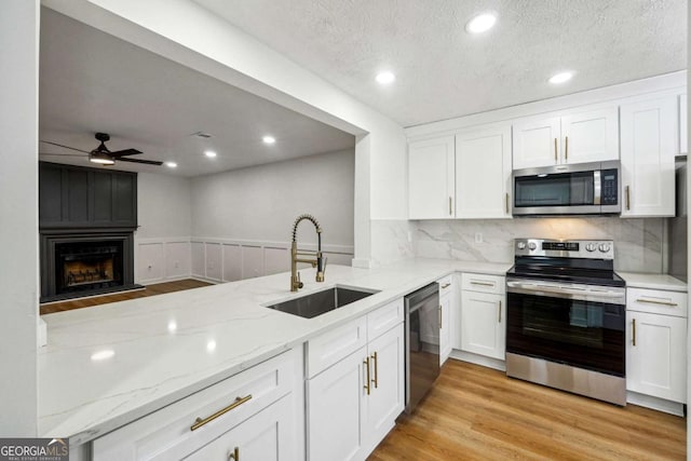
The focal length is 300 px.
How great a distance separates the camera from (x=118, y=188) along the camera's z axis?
236 inches

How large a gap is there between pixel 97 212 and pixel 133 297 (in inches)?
71.4

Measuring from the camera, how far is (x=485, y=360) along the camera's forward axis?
9.24 ft

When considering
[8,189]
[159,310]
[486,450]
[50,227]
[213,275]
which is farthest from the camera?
[213,275]

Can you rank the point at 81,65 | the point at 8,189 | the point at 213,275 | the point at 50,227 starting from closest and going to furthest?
the point at 8,189 < the point at 81,65 < the point at 50,227 < the point at 213,275

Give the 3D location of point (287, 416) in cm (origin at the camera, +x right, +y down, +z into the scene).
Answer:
(-22, 71, 115)

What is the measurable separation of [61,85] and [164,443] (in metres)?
2.96

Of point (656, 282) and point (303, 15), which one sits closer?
point (303, 15)

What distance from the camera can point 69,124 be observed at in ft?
10.9

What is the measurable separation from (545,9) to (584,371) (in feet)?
8.04

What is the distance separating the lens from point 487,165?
2.95 meters

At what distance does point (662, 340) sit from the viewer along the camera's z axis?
82.0 inches

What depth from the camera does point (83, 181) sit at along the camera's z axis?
218 inches

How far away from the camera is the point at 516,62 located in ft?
6.78

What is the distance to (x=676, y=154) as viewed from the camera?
2186 millimetres

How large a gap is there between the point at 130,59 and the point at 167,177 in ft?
18.1

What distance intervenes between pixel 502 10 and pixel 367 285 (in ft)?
5.80

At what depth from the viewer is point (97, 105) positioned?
281cm

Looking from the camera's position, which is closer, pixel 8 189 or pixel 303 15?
pixel 8 189

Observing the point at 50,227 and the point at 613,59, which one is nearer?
the point at 613,59

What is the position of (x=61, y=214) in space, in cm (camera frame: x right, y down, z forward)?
(-503, -29, 529)

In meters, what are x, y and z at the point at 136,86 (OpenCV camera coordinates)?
(-1.69, -1.16, 2.43)

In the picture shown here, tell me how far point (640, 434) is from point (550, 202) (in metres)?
1.70
